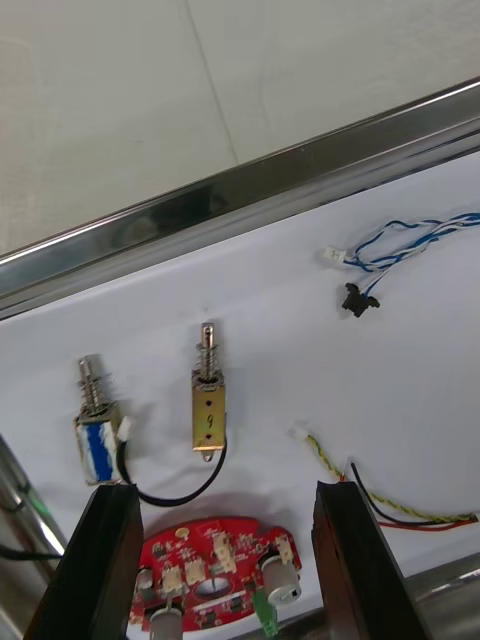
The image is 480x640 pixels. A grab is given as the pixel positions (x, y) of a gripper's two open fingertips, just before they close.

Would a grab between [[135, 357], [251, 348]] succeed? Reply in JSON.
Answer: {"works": false, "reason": "slips"}

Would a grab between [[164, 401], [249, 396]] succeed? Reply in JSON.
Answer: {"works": true}

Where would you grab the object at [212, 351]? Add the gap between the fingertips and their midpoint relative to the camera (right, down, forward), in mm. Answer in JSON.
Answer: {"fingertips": [[165, 401], [248, 397]], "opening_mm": 35, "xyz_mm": [-10, 38, 167]}

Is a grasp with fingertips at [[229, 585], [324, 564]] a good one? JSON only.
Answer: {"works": true}

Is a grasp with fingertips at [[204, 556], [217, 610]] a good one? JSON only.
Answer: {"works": false, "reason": "misses"}

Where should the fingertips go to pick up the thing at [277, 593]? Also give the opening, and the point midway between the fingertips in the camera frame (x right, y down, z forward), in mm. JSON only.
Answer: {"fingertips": [[238, 574], [315, 562]], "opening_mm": 38, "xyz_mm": [22, 123, 185]}

